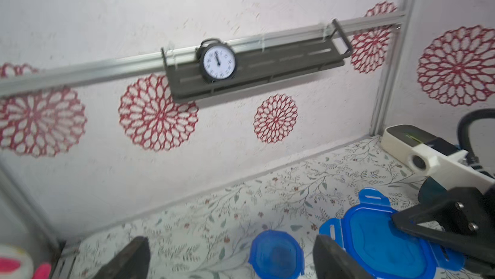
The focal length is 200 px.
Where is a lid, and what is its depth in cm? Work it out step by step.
Position in the image: (277, 255)
Endpoints: (255, 272), (299, 246)
Apparent size = sqrt((299 - 255)^2 + (272 - 246)^2) = 51 px
True size ≈ 8.2 cm
Depth = focal length * true size / apparent size = 200 * 8.2 / 51 = 32.2 cm
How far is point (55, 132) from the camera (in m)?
0.48
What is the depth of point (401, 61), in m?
0.71
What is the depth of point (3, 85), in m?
0.39
